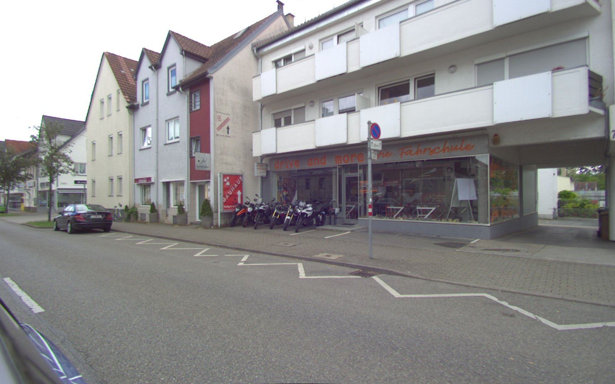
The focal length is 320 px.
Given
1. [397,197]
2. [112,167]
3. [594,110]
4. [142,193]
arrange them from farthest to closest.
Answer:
[112,167] → [142,193] → [397,197] → [594,110]

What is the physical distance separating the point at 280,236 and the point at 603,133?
393 inches

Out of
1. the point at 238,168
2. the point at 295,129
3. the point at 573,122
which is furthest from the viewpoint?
the point at 238,168

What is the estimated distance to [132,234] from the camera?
602 inches

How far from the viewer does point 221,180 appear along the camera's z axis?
1516cm

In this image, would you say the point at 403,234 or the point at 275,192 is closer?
the point at 403,234

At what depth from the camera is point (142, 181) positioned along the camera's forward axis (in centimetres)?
2027

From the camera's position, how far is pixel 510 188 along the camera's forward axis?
14.4 metres

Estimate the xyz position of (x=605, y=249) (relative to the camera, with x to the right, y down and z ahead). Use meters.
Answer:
(7.73, 1.45, 8.16)

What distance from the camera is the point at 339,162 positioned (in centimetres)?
1383

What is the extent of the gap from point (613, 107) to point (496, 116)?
269 centimetres

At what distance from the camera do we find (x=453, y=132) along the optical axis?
10618 millimetres

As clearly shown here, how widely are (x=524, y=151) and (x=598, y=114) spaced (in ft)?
19.8

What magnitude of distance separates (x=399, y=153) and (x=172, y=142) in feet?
42.1

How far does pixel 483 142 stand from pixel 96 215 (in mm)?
16874

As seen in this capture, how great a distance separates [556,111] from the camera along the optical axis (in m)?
8.19

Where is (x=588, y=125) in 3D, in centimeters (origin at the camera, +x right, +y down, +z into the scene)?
(775, -172, 867)

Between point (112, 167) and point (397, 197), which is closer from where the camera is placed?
point (397, 197)

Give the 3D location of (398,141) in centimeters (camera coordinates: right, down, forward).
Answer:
(350, -176, 1167)

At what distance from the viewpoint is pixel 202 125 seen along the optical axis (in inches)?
638

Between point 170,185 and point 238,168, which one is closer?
point 238,168

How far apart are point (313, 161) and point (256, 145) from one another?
3083 mm

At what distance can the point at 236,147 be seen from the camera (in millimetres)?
16440
